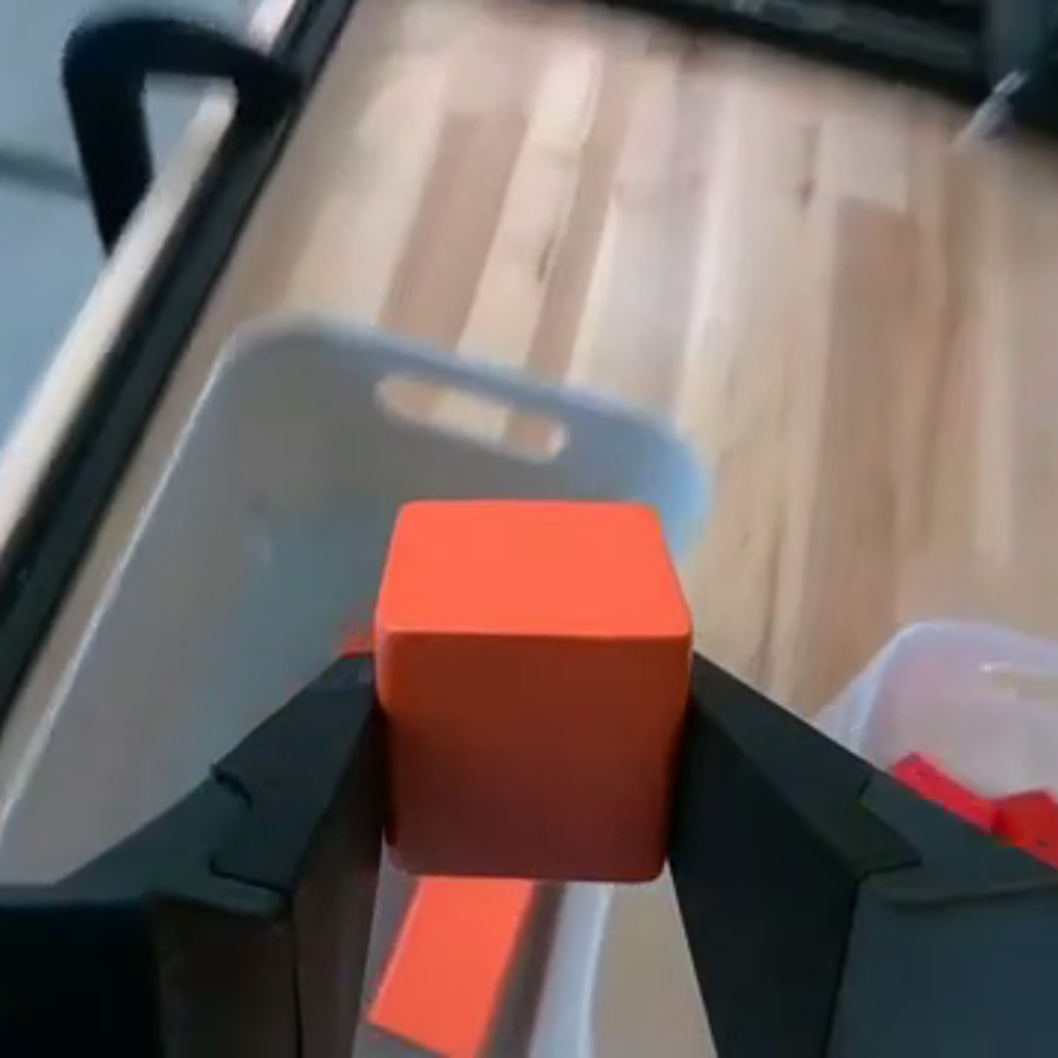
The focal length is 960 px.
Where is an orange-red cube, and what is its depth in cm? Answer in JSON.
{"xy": [533, 680], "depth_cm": 8.6}
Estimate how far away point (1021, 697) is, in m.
0.332
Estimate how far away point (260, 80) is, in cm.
39.6
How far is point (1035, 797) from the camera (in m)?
0.291
